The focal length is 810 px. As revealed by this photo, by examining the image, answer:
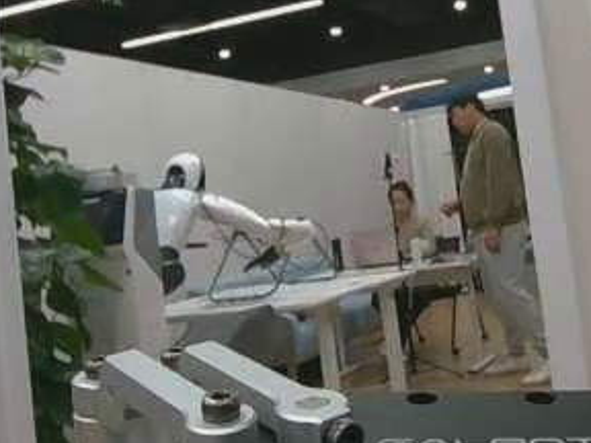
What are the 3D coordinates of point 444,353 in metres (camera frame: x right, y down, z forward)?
(0.979, 0.869, 5.359)

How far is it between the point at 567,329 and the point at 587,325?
0.106ft

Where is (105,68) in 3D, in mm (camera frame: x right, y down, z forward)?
(-1085, -891, 4800)

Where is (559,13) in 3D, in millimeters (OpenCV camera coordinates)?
(407, -323, 1193)

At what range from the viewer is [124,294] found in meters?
2.972

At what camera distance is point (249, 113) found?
5928 mm

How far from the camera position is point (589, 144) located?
3.892 feet

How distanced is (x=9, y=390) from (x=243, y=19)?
18.767ft

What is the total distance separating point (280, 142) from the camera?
6.152 m

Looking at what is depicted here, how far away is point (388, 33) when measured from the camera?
268.29 inches

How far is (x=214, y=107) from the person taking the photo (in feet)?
18.385

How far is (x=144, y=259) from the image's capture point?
3.055 m

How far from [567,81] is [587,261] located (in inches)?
11.06

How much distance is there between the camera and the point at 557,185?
47.56 inches

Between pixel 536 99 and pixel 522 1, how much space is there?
0.158 meters

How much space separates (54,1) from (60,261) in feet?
17.635

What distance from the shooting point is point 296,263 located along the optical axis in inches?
169.90
